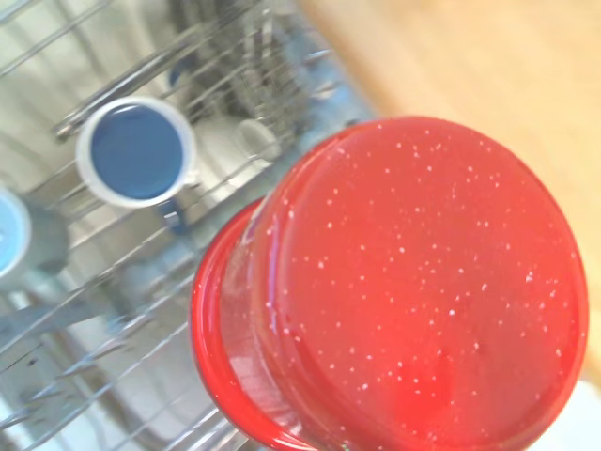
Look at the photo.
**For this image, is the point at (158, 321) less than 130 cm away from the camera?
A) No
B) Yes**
B)

